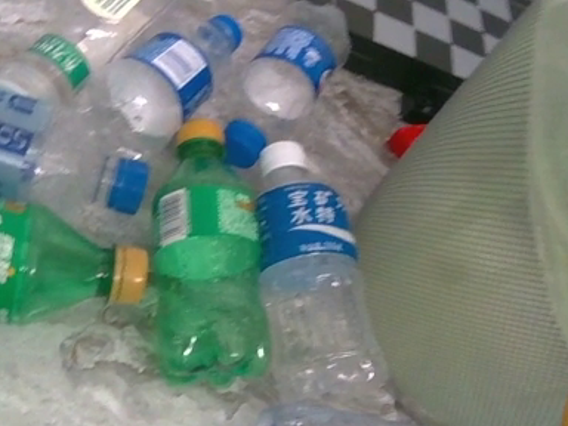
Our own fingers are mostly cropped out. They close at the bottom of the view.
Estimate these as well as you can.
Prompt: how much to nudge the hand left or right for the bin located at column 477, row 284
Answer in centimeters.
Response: Estimate: 10.0 cm right.

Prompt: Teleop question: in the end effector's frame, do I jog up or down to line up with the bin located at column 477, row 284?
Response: In the gripper's frame, the vertical direction toward the bin located at column 477, row 284 is down.

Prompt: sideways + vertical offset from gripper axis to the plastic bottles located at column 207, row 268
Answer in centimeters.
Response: The gripper should go 3.2 cm left and 9.4 cm down.

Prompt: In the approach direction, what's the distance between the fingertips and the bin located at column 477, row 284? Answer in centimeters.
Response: 16.5 cm ahead.

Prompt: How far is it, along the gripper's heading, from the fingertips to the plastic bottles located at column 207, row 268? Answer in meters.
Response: About 0.190 m.

